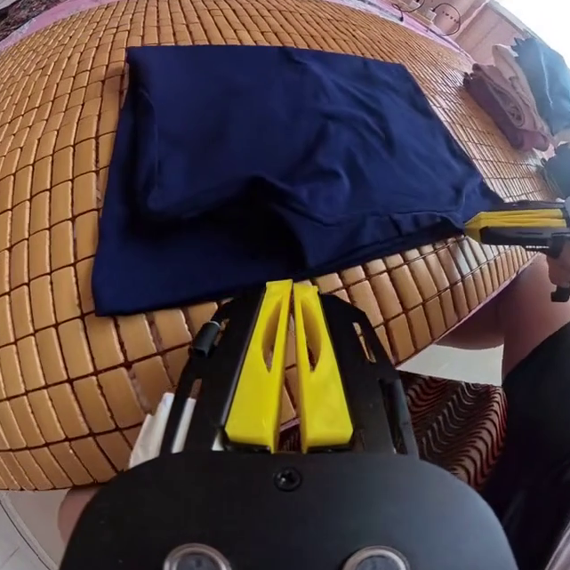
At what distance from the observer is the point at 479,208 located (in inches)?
10.12

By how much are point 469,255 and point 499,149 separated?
379mm

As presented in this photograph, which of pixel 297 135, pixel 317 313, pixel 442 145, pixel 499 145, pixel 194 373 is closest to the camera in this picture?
pixel 194 373

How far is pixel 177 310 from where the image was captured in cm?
15.1

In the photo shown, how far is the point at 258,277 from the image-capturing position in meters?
0.17

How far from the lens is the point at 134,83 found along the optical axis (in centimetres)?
17.5

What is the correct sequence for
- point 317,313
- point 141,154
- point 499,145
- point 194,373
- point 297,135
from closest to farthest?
point 194,373
point 317,313
point 141,154
point 297,135
point 499,145

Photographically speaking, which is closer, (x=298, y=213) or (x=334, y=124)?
(x=298, y=213)

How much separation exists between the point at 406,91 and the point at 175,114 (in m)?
0.33

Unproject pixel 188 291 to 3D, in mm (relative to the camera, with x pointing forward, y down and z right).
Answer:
(153, 4, -62)

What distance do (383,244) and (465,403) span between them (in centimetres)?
25.6

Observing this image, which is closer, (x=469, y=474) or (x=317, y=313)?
(x=317, y=313)

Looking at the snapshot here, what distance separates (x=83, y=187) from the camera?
15.0cm

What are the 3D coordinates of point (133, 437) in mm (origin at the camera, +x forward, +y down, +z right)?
(125, 96, -97)

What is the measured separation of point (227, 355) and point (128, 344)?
97 millimetres

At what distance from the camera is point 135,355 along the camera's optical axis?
137mm

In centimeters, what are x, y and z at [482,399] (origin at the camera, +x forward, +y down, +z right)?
(24.0, 15.0, 25.3)

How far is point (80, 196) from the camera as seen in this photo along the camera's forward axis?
0.15 metres

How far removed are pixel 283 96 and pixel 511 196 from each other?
16.76 inches

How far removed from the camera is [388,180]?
0.720 feet

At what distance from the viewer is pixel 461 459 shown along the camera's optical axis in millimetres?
194

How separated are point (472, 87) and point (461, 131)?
0.31 meters

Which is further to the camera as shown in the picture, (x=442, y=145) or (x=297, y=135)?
(x=442, y=145)
